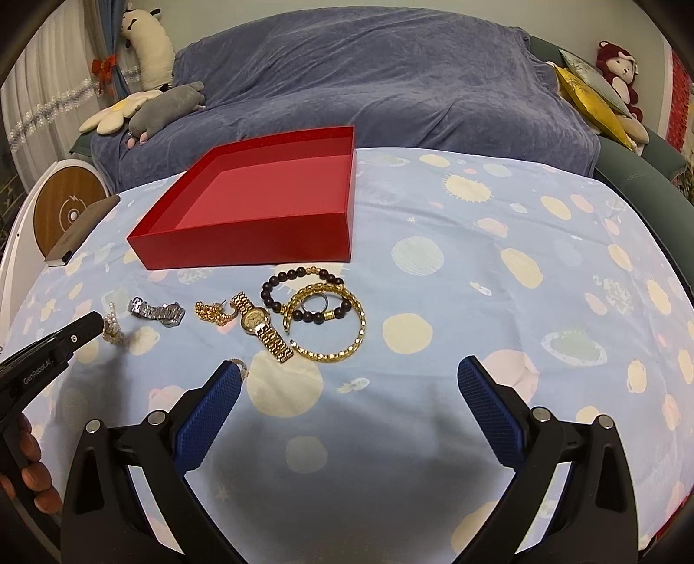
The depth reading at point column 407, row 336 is 17.8 cm.
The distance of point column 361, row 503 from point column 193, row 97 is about 153.1 cm.
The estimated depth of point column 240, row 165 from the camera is 39.2 cm.
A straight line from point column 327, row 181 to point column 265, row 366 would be 24.6 cm long.
